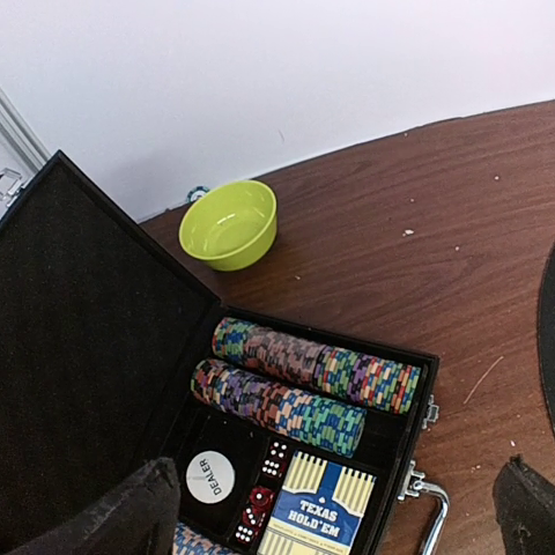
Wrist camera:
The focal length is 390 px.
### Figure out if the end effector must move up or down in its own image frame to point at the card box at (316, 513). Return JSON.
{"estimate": "down"}

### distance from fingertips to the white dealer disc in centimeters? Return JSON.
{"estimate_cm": 25.6}

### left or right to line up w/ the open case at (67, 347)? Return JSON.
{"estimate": "left"}

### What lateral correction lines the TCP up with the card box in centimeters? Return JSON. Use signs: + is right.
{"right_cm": -1.5}

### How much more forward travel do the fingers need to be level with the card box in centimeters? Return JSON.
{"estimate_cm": 9.7}

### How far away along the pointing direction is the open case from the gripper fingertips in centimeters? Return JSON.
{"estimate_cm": 14.2}

